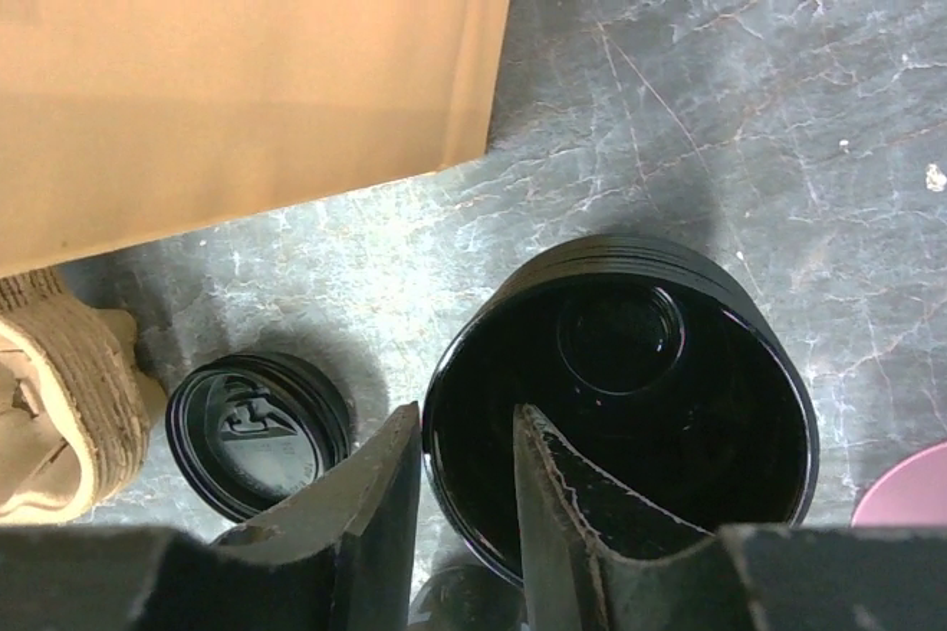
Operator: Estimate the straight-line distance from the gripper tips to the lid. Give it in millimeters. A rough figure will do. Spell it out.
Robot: One hundred ninety-seven millimetres
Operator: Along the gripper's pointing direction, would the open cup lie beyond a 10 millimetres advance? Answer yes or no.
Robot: Yes
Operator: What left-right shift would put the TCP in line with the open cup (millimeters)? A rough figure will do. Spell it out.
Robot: Sixty-four millimetres right
